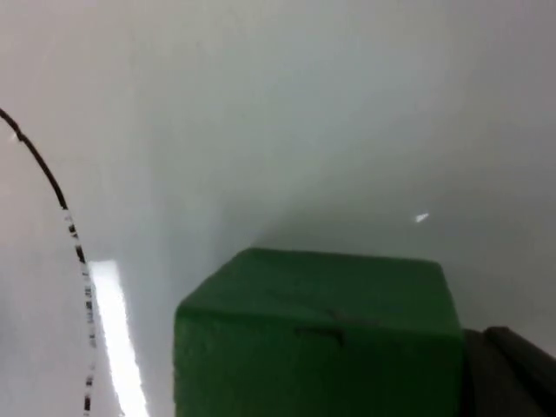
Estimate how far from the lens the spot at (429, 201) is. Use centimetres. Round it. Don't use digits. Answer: thirteen centimetres
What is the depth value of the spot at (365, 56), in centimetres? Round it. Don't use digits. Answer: thirteen centimetres
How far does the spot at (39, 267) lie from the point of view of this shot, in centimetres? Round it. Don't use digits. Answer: sixteen centimetres
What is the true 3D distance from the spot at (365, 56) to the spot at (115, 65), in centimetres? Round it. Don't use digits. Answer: seven centimetres
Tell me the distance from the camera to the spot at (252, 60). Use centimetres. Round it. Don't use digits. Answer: thirteen centimetres
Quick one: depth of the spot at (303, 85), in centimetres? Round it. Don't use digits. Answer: thirteen centimetres
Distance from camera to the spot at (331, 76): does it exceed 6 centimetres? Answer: yes
